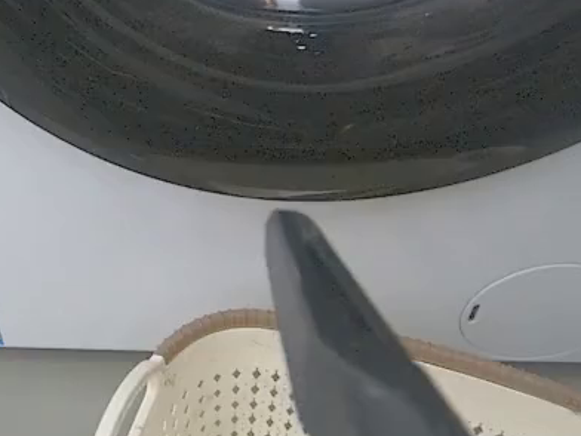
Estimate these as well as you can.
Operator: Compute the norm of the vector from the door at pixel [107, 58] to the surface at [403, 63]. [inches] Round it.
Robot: approximately 6 inches
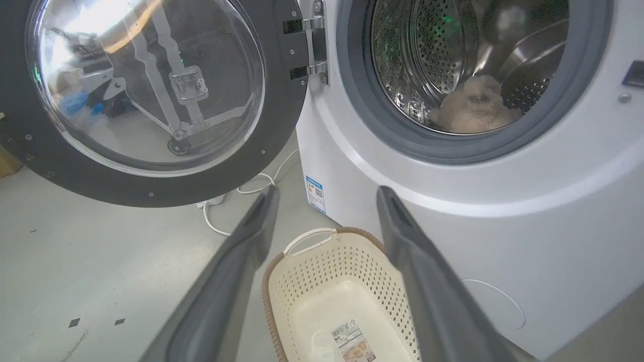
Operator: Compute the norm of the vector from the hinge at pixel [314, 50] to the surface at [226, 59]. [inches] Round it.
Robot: approximately 6 inches
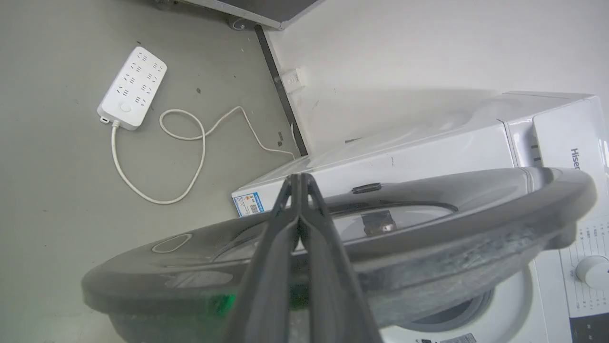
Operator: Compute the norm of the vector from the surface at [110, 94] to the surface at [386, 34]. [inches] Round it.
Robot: approximately 38 inches
